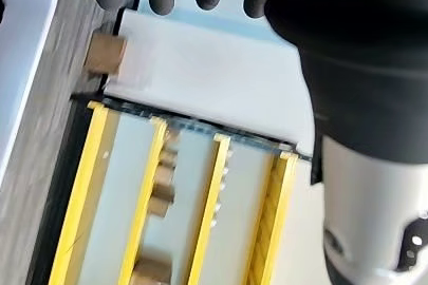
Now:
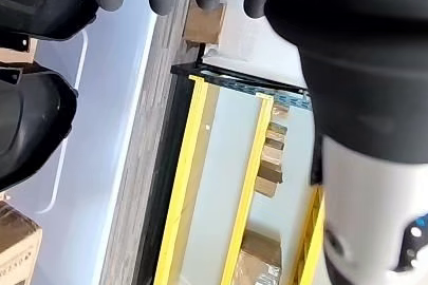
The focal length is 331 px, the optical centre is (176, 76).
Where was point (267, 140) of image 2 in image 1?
[160, 163]
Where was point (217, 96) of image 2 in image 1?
[116, 122]
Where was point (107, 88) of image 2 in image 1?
[4, 84]
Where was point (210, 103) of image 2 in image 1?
[109, 130]
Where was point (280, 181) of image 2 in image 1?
[171, 202]
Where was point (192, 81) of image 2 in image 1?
[91, 110]
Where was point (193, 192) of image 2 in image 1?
[89, 220]
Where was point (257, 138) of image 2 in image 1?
[150, 161]
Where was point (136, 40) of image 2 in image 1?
[34, 46]
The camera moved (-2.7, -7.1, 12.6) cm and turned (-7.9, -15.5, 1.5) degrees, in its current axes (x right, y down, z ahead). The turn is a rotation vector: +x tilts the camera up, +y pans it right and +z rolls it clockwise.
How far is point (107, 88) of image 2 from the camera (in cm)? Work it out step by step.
Same point in image 1: (4, 84)
Lens distortion: small
Corrected for the turn = (4, 84) rotated by (7.9, 15.5, -1.5) degrees = (105, 42)
Shift in y = 42 - 88 = -46 px
Pixels from centre = 42 - 76 = -34 px
Depth = (focal length * move down - pixels from centre * move ahead) / shift = (331 * (-7.1) - (-34) * 12.6) / (-46) = (-2350.1 - (-428.4)) / (-46) = -1921.7 / (-46) = 41.8 cm
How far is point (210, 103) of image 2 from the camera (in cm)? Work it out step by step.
Same point in image 1: (109, 130)
Lens distortion: small
Corrected for the turn = (109, 130) rotated by (7.9, 15.5, -1.5) degrees = (201, 84)
Shift in y = 84 - 103 = -19 px
Pixels from centre = 84 - 76 = 8 px
Depth = (focal length * move down - pixels from centre * move ahead) / shift = (331 * (-7.1) - 8 * 12.6) / (-19) = (-2350.1 - 100.8) / (-19) = -2450.9 / (-19) = 129.0 cm
